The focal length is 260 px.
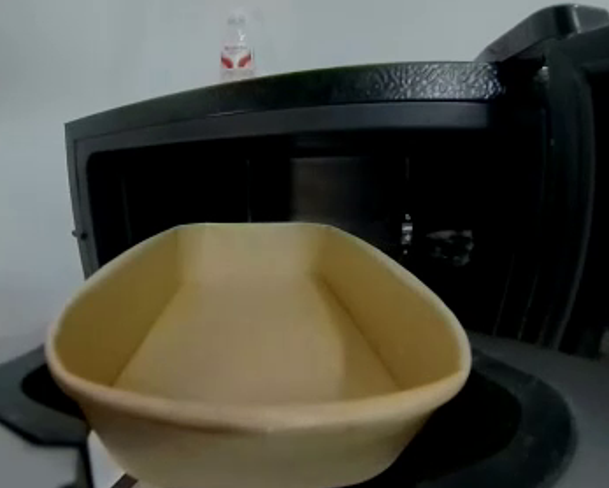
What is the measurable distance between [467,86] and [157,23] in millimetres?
673

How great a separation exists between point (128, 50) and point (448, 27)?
2.255 ft

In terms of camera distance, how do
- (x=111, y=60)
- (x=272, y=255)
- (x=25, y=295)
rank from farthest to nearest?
1. (x=111, y=60)
2. (x=25, y=295)
3. (x=272, y=255)

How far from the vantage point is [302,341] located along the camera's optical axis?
0.444ft

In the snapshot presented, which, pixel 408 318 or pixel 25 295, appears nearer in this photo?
pixel 408 318

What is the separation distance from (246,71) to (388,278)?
0.42 m

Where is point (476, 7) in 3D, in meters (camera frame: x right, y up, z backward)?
(0.317, 0.385, -0.316)

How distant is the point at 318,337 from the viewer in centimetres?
13.8

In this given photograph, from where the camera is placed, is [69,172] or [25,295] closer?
[69,172]

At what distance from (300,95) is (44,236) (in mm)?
597

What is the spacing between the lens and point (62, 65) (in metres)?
0.34

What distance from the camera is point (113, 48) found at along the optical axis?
44.0cm

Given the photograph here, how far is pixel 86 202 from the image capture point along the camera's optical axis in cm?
19.4

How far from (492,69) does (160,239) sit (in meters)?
0.20

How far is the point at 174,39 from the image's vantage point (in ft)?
1.46

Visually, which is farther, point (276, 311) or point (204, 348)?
point (276, 311)

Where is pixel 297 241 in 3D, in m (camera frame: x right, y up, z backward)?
(-0.005, 0.002, -0.183)

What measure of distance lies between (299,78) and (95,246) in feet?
0.77

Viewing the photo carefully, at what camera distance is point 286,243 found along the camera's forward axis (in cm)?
18.3

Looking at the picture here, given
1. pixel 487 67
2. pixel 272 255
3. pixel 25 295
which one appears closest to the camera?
pixel 487 67

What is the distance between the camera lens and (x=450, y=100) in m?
0.11

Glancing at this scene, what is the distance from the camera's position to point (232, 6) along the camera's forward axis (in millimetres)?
402

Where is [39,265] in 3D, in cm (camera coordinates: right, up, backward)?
(-53.6, -6.7, -39.0)
